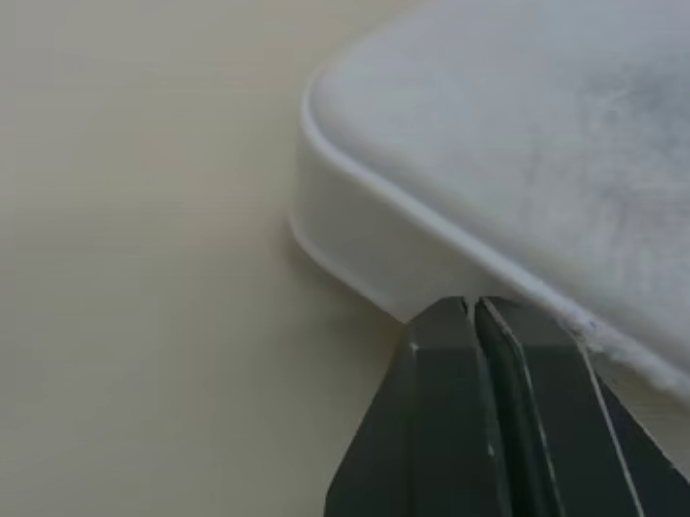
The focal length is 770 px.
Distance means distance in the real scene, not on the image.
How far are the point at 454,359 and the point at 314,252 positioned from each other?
0.153 feet

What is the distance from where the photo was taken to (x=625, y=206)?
0.101 meters

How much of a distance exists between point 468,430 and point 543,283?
0.036 meters

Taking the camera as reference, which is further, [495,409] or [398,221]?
[398,221]

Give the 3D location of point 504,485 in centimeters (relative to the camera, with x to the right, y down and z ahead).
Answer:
(1.3, 1.8, 5.9)

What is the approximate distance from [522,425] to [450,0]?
0.084 m

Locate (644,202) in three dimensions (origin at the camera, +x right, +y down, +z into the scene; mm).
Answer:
(41, -8, 102)

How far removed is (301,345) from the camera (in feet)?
0.384

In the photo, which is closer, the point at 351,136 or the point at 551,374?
the point at 551,374

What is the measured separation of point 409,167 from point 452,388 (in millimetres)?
41

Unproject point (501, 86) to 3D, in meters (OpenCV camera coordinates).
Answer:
(0.023, -0.026, 0.114)

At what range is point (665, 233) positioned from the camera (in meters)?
0.099

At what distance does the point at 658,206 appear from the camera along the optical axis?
0.333 ft

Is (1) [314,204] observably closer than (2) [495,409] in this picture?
No

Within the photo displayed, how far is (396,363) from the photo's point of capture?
77mm

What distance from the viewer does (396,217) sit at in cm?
10.2

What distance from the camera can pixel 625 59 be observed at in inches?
4.76

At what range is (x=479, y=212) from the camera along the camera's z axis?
98 mm

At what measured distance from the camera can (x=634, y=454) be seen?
63 millimetres

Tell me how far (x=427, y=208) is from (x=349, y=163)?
13 mm

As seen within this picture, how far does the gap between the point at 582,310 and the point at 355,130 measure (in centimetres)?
3.9
